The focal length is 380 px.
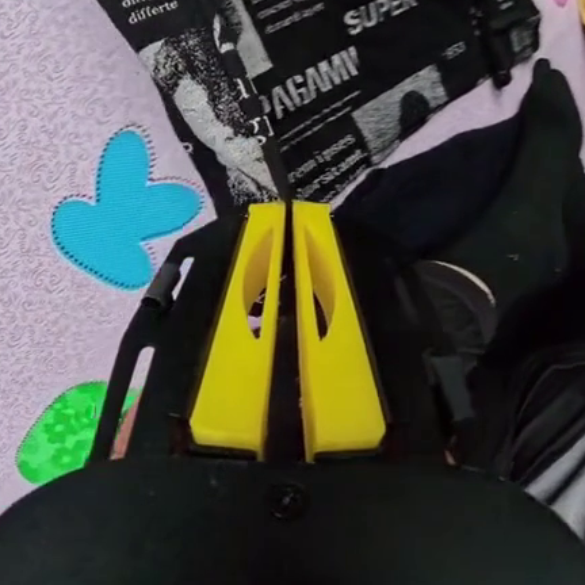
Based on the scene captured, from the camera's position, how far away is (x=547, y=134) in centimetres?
35.9

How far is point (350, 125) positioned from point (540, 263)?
0.902 ft

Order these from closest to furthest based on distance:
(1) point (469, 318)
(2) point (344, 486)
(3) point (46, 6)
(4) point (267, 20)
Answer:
1. (2) point (344, 486)
2. (3) point (46, 6)
3. (4) point (267, 20)
4. (1) point (469, 318)

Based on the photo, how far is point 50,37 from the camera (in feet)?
0.582

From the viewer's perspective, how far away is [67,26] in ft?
0.587

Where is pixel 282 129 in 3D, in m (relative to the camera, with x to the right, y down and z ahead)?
(-0.007, -0.120, 0.267)

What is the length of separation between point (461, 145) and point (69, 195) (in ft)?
1.192

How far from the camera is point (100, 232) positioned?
248 mm

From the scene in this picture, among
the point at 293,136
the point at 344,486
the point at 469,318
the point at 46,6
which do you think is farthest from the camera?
the point at 469,318

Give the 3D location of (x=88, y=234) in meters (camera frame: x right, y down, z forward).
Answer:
(-0.143, -0.036, 0.245)

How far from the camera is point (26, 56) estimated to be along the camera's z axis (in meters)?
0.175

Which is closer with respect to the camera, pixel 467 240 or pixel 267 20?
pixel 267 20

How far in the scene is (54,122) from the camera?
0.203m

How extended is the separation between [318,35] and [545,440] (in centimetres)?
42.0

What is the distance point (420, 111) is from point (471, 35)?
11.8 centimetres

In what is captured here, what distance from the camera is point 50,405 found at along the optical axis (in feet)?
0.928

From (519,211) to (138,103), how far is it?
391 millimetres

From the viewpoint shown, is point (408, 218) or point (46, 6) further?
point (408, 218)

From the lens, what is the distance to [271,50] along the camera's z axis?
0.237 meters

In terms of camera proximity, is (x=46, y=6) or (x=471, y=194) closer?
(x=46, y=6)

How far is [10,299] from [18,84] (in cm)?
15.1

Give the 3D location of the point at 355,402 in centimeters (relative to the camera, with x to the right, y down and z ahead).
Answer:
(1.2, 2.2, 7.4)

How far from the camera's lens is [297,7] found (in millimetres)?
229
